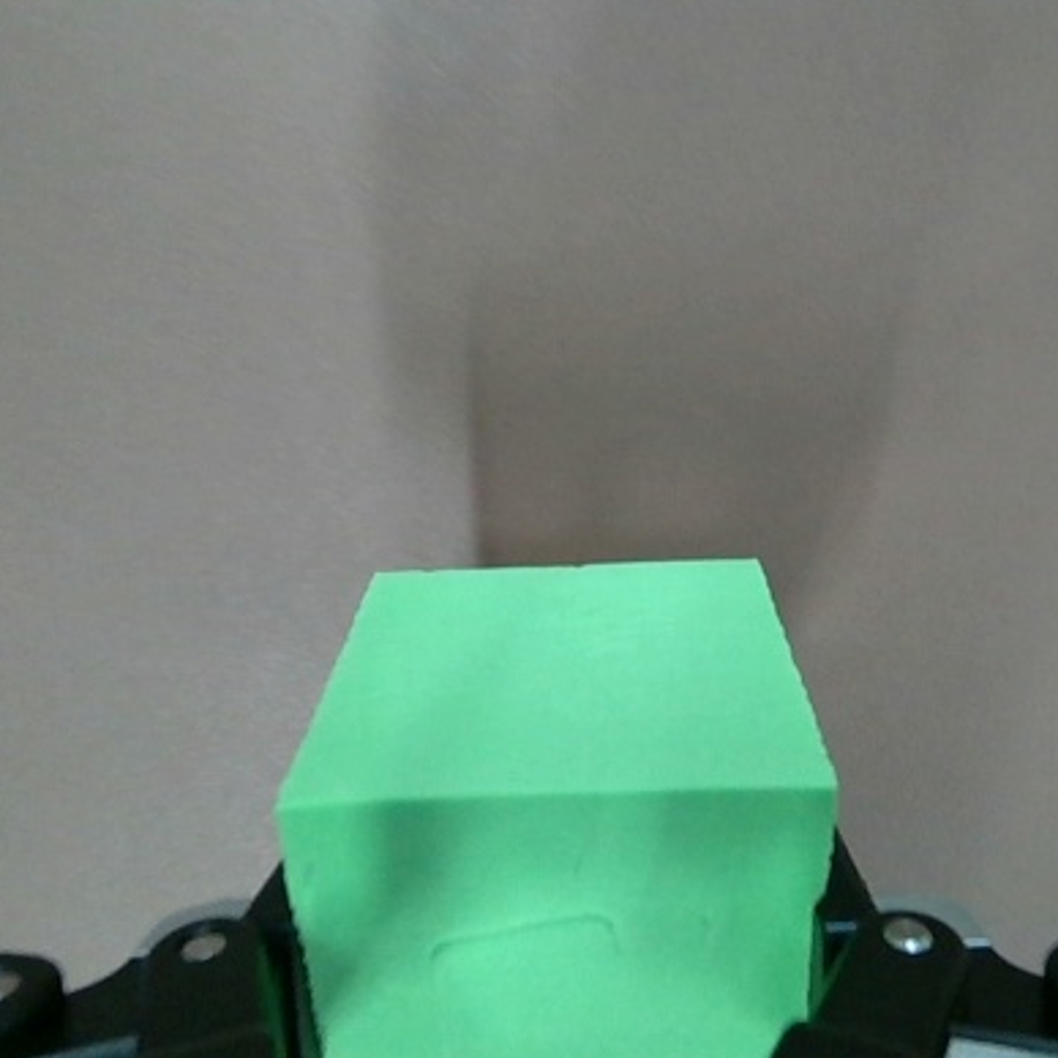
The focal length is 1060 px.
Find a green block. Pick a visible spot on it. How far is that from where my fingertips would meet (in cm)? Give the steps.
Where the fingertips would meet: at (575, 830), depth ≈ 16.4 cm
Green block: at (557, 811), depth ≈ 10.8 cm
Forward = object depth - fingertip depth = 10.8 - 16.4 = -5.6 cm
Right of the fingertips ≈ 0.2 cm
Down from the fingertips ≈ -2.2 cm
Total distance = sqrt(forward^2 + right^2 + down^2) = sqrt((-5.6)^2 + 0.2^2 + (-2.2)^2) = 6.0 cm
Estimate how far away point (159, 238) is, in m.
0.190
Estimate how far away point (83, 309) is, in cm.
19.2
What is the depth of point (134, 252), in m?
0.190
